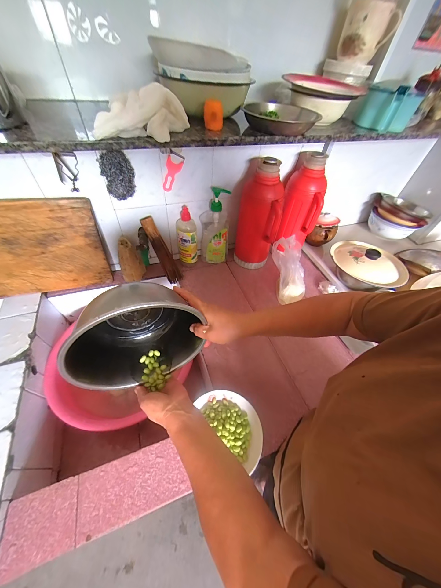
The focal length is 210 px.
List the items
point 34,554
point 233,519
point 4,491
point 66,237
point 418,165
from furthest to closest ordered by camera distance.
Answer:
point 418,165
point 66,237
point 4,491
point 34,554
point 233,519

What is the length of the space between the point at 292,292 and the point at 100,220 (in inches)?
25.59

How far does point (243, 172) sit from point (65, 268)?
0.63 meters

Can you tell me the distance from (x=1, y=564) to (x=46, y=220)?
0.67 meters

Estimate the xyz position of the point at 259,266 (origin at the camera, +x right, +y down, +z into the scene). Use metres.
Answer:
(0.153, -0.106, 0.835)

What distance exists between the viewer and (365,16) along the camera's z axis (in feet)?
1.76

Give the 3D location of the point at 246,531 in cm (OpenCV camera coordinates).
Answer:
(3.0, 27.2, 24.4)

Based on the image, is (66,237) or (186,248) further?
(186,248)

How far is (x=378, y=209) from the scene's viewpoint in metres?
0.91

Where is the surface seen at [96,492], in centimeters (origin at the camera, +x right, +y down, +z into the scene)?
(-23.9, 38.2, 40.8)

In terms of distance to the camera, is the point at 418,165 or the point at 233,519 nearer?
the point at 233,519

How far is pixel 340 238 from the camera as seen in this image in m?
1.03

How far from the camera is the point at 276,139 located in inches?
17.27

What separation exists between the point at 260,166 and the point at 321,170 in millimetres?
214

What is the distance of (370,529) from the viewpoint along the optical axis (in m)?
0.16

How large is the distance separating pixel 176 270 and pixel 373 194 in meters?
0.94

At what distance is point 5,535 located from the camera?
0.36 m

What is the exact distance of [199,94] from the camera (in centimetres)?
41.8

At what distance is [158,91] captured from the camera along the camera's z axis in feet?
1.12

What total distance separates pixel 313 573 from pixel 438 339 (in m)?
0.25

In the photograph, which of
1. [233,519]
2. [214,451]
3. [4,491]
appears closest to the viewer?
[233,519]

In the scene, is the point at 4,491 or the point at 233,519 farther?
the point at 4,491

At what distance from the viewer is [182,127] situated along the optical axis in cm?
38.6
